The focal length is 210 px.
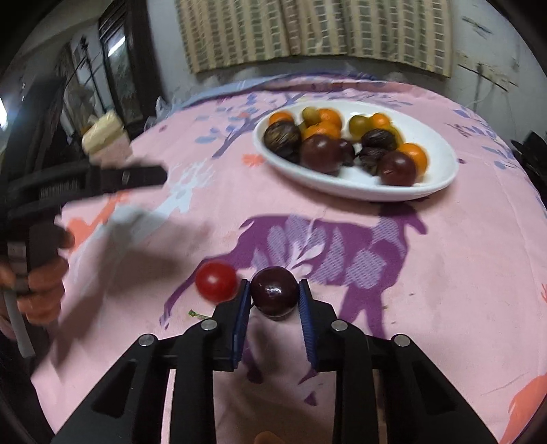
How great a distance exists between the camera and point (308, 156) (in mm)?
185

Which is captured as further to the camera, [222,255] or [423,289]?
[222,255]

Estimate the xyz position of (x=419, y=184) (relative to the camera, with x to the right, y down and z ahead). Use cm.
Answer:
(15.3, -5.1, 18.0)

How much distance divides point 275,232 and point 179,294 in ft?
0.30

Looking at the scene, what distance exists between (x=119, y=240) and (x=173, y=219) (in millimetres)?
77

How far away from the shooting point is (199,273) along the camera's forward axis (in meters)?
0.13

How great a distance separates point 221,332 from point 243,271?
0.261 ft

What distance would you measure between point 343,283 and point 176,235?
15.4cm

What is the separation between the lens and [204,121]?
39.7 cm

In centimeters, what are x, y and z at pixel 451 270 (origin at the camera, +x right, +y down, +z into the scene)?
(13.9, 3.0, 12.0)

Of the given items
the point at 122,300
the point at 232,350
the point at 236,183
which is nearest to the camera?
the point at 232,350

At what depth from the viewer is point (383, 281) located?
0.428 feet

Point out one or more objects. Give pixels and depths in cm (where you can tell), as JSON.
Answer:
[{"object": "dark plum", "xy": [274, 294], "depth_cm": 11.2}, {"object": "white plate", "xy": [441, 178]}]

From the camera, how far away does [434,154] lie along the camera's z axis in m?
0.20

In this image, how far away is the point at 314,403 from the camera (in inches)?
3.44

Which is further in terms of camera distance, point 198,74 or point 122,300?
point 198,74

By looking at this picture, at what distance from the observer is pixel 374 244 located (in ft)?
0.49

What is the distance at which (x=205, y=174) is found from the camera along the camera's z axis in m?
0.25
